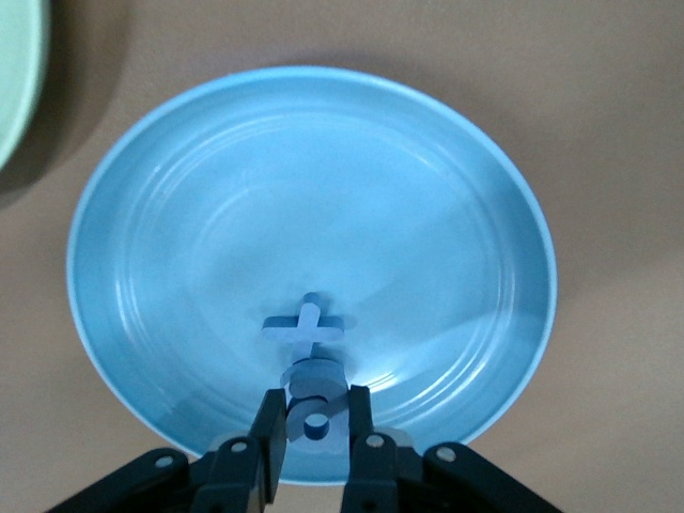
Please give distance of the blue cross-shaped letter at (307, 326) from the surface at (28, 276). 13.5 cm.
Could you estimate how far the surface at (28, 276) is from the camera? 19.3 cm.
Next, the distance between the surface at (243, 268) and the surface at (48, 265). 9.3 cm.
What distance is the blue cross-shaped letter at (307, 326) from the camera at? 18.7 cm.
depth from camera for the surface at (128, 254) 17.7 cm.
